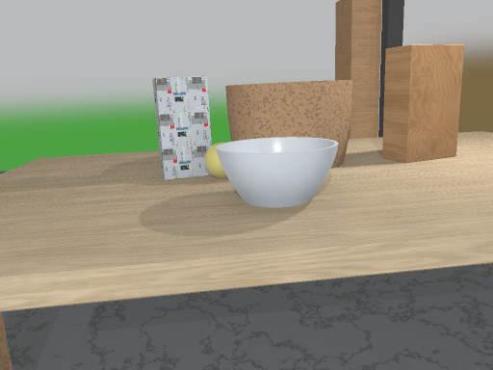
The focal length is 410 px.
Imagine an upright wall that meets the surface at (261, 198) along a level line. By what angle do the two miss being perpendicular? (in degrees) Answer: 59°
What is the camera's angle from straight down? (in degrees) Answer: 77°
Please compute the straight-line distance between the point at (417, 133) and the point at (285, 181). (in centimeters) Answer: 37 centimeters
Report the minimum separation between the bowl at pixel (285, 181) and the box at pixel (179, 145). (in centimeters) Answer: 11 centimeters
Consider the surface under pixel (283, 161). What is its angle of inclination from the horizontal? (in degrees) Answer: 76°
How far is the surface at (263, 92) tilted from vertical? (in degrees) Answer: 0°
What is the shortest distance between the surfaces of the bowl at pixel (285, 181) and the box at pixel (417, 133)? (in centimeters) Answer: 23 centimeters
